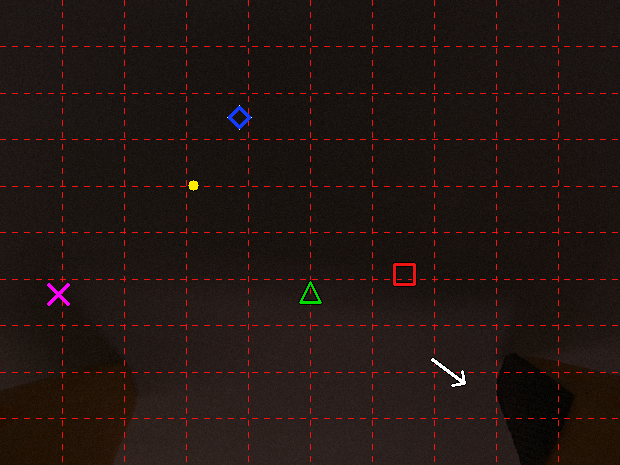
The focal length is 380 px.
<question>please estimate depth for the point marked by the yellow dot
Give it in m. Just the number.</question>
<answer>0.067</answer>
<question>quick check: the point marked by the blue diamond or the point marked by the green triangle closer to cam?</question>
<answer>point marked by the blue diamond</answer>
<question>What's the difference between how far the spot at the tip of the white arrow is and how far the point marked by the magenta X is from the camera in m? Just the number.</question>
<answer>0.027</answer>
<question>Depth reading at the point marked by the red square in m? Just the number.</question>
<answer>0.082</answer>
